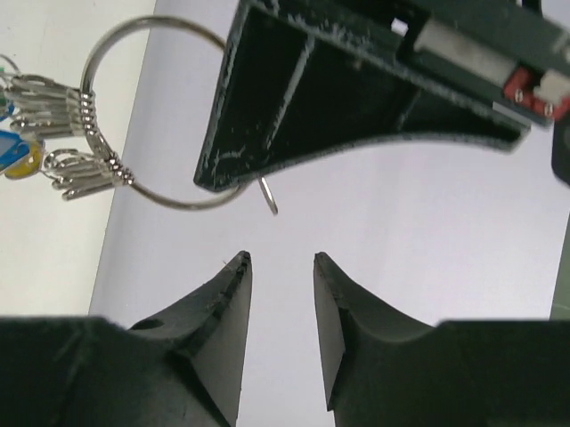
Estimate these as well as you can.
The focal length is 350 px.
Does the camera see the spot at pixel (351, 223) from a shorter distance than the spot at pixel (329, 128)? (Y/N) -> N
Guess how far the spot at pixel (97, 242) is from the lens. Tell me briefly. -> Roughly 65.5 centimeters from the viewpoint.
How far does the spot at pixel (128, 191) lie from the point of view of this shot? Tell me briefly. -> Maybe 70.9 centimeters.
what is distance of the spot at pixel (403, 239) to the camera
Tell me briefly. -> 71.4 centimeters.
